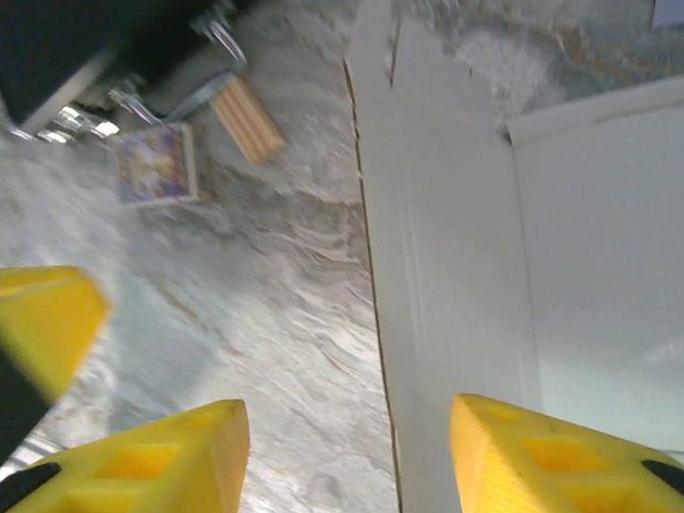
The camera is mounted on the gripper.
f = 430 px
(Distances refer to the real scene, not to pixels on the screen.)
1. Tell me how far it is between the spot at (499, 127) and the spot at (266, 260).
Roughly 192 mm
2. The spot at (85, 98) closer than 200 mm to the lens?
Nope
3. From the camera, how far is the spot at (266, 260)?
Roughly 335 mm
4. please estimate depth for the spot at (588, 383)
Roughly 253 mm
